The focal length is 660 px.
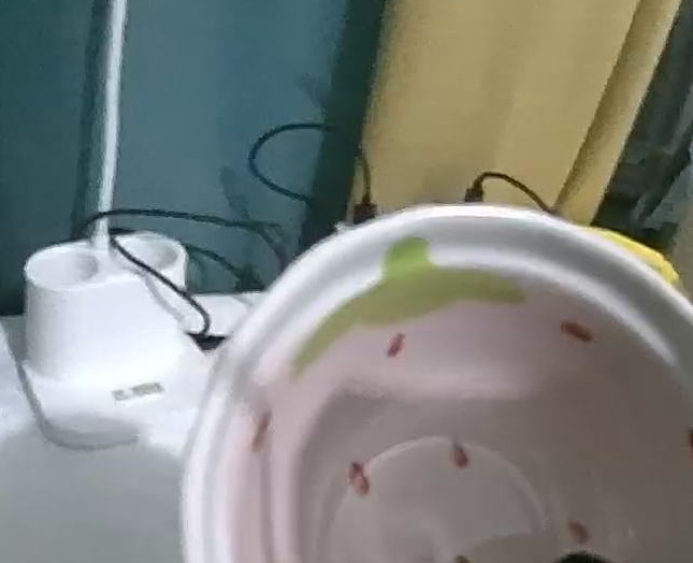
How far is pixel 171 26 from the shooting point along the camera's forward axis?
0.337 metres

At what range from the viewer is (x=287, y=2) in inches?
15.09

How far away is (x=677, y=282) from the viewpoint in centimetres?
51.0

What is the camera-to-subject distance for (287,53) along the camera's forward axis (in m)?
0.405

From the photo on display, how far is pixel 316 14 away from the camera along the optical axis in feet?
1.324

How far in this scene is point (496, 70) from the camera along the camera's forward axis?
0.424 metres

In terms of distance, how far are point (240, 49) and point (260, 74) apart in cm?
2.5

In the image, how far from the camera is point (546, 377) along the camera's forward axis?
149 millimetres

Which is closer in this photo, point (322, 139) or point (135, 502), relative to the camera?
point (135, 502)

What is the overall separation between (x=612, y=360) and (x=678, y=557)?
0.156ft

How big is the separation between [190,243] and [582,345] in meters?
0.321

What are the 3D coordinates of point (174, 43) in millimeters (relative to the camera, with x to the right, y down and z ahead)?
(-91, -136, 344)

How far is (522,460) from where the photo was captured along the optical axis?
15.3 cm

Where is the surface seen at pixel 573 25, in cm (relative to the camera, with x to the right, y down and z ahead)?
(15.6, -18.5, 41.8)

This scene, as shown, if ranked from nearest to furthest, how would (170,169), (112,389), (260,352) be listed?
(260,352), (112,389), (170,169)

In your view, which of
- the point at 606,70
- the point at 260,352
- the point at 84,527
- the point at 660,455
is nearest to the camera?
the point at 260,352

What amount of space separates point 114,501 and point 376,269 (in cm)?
21.8

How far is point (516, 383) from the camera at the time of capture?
0.151 metres

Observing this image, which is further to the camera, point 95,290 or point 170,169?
point 170,169

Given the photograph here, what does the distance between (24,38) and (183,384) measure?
8.41 inches

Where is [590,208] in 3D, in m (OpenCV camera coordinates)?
(0.206, -0.069, 0.536)

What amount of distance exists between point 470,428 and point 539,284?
0.039 metres

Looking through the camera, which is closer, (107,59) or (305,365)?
(305,365)
